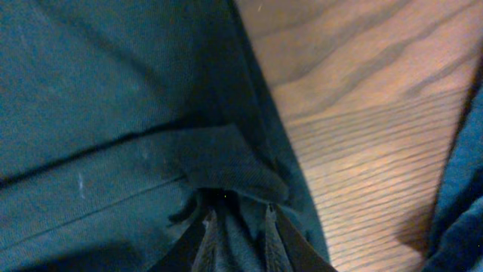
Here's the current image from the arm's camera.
the navy garment at (x=455, y=253) horizontal side vs hand = right
the dark cloth at (x=143, y=136) L/R = left
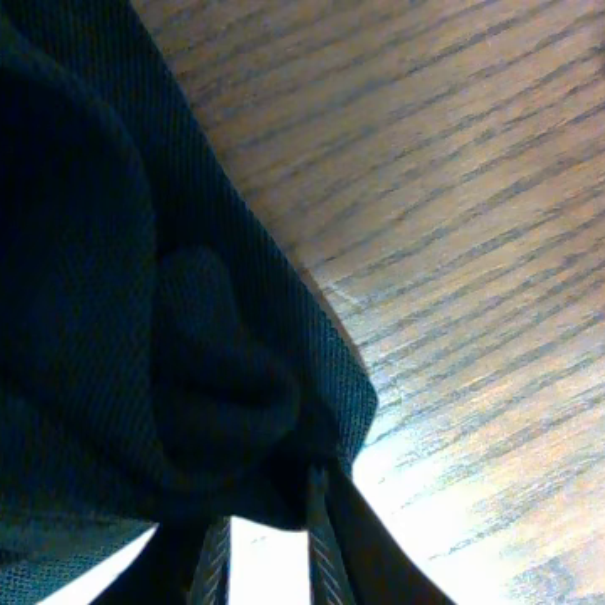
the dark cloth at (x=47, y=370) horizontal side vs hand = left
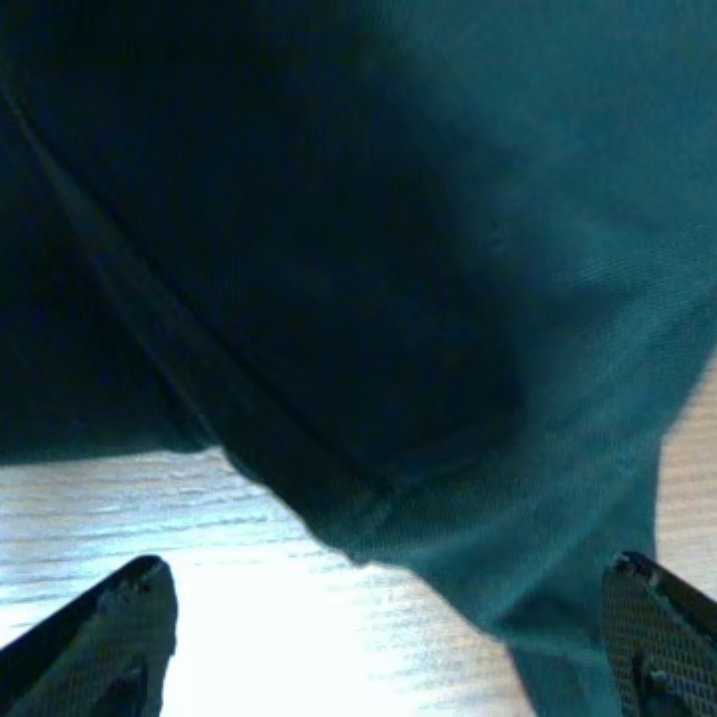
the navy garment at (x=433, y=198) horizontal side vs hand = right
